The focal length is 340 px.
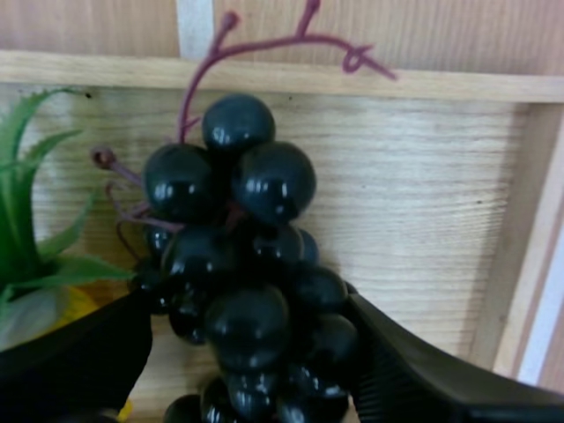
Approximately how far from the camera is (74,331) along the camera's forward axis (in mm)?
82

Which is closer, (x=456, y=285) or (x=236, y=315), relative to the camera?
(x=236, y=315)

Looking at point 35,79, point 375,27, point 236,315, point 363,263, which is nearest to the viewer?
point 236,315

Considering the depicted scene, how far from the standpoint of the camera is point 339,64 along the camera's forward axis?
0.404 ft

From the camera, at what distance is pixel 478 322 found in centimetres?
15.5

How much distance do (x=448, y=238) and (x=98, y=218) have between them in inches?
5.44

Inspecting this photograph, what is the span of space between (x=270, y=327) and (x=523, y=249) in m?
0.110

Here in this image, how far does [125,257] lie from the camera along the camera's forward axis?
0.134 meters

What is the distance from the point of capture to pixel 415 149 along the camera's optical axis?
0.127 meters

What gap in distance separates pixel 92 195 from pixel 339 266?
98mm

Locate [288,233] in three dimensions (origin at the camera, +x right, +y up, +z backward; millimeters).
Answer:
(1, -5, -95)

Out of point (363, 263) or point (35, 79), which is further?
point (363, 263)

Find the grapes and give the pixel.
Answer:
[248, 265]

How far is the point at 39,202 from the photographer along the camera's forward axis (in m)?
0.123

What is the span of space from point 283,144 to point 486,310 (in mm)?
125

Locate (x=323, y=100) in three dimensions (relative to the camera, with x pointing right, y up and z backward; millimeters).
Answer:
(14, 40, -118)

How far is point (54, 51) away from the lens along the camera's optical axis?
115mm

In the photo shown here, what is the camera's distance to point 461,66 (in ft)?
0.414
